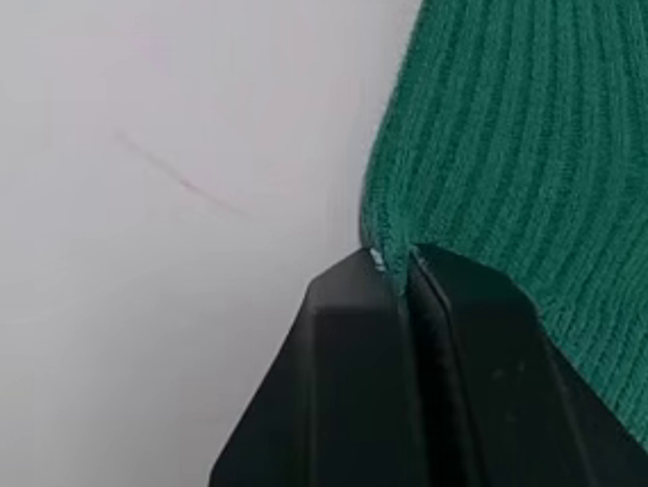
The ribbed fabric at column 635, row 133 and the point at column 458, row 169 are 0.9 in apart.
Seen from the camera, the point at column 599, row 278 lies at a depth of 3.9 in.
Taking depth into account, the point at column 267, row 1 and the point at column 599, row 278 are 2.1 in apart.
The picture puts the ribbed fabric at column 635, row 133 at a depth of 4.2 in.
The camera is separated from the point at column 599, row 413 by 2.7 in.
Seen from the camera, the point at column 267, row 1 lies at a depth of 4.4 in.
